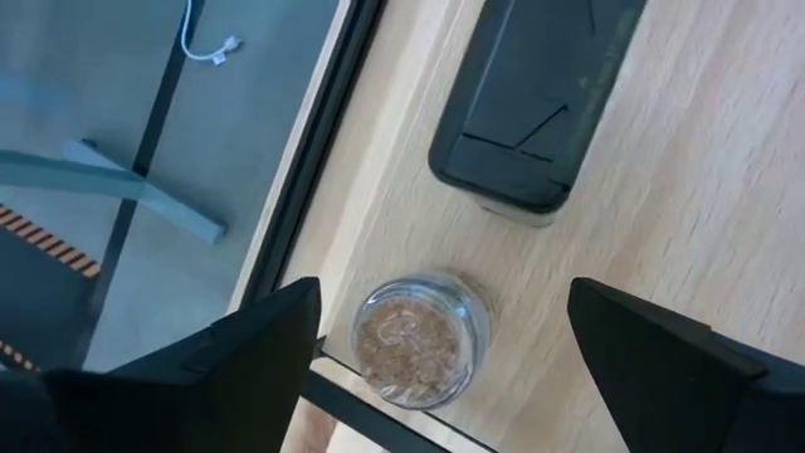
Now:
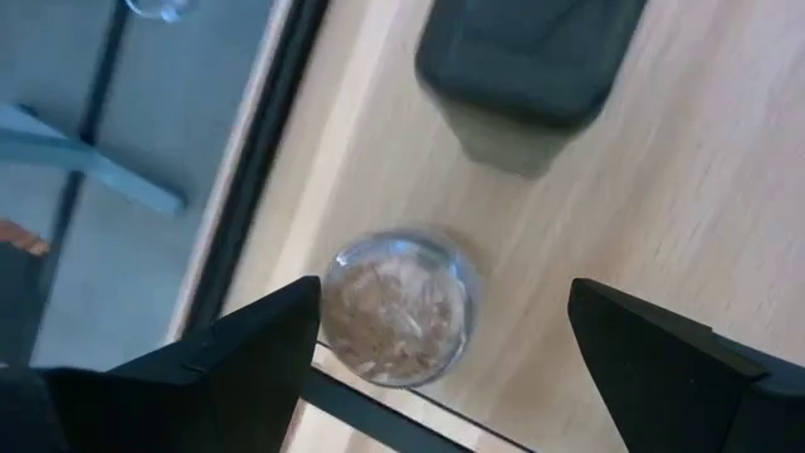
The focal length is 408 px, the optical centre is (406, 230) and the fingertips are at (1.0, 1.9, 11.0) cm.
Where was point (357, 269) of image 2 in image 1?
[385, 309]
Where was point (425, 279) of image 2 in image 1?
[439, 319]
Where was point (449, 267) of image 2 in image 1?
[460, 309]
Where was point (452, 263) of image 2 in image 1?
[462, 306]
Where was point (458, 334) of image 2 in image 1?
[466, 365]
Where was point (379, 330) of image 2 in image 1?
[399, 360]
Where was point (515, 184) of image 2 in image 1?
[523, 233]
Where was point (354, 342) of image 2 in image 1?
[379, 369]
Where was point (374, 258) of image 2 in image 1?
[398, 300]
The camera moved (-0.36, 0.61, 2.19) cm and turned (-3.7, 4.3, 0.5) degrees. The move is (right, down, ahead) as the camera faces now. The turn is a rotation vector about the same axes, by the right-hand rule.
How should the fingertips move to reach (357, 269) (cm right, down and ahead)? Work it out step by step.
In image 1: (385, 309)
Lens distortion: small
Corrected for the turn = (385, 309) rotated by (3.7, -4.3, -0.5) degrees = (355, 283)
Disparity in y = 283 − 269 = 14 px
Pixels from centre = 283 − 230 = 53 px
Depth = (focal length × move down − pixels from centre × move ahead) ÷ disparity = (408 × 0.61 − 53 × 2.19) ÷ 14 = (248.88 − 116.07) ÷ 14 = 132.81 ÷ 14 = 9.5 cm
Right of the camera = (x − centre x) × depth ÷ focal length = (357 − 406) × 9.5 ÷ 408 = -1.1 cm
Down from the camera = (y − centre y) × depth ÷ focal length = (269 − 230) × 9.5 ÷ 408 = 0.9 cm
Offset = (right, down, depth) − fingertips = (-1.1, 0.9, 9.5) − (1.0, 1.9, 11.0) = (-2.1, -1.0, -1.5) cm
If I closed now, would that point be between the fingertips? maybe
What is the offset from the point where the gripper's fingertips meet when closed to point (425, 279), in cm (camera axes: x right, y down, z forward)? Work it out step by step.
In image 1: (439, 319)
Lens distortion: small
Corrected for the turn = (439, 319) rotated by (3.7, -4.3, -0.5) degrees = (409, 291)
Disparity in x = 409 − 425 = -16 px
Pixels from centre = 409 − 406 = 3 px
Depth = (focal length × move right − pixels from centre × move ahead) ÷ disparity = (408 × (-0.36) − 3 × 2.19) ÷ (-16) = (-146.88 − 6.57) ÷ (-16) = -153.45 ÷ (-16) = 9.6 cm
Right of the camera = (x − centre x) × depth ÷ focal length = (425 − 406) × 9.6 ÷ 408 = 0.4 cm
Down from the camera = (y − centre y) × depth ÷ focal length = (279 − 230) × 9.6 ÷ 408 = 1.2 cm
Offset = (right, down, depth) − fingertips = (0.4, 1.2, 9.6) − (1.0, 1.9, 11.0) = (-0.6, -0.7, -1.4) cm
If I closed now, would that point be between the fingertips? maybe
